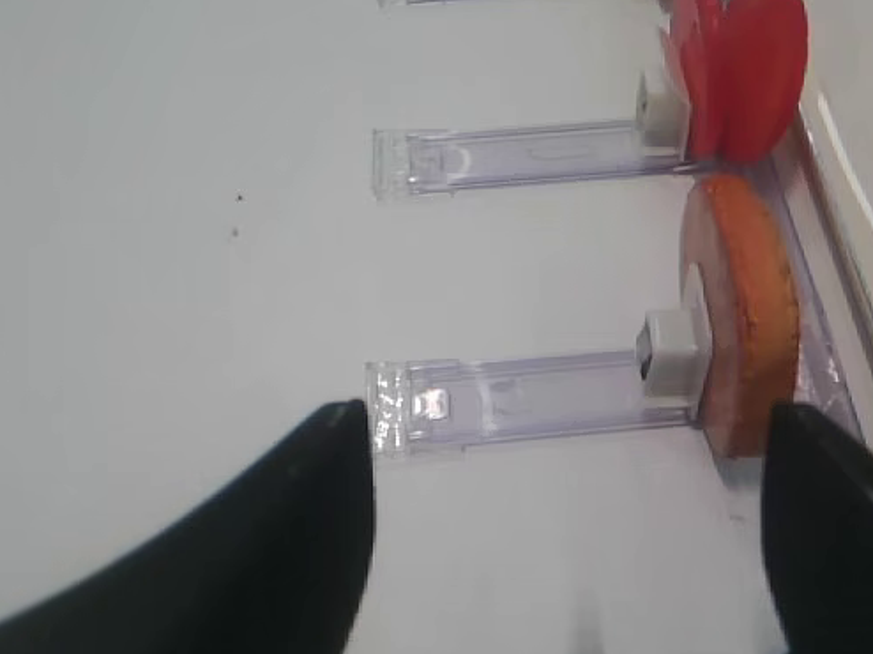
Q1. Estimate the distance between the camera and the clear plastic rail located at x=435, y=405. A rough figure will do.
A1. 0.34 metres

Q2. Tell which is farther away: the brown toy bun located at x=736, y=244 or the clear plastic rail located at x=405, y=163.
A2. The clear plastic rail

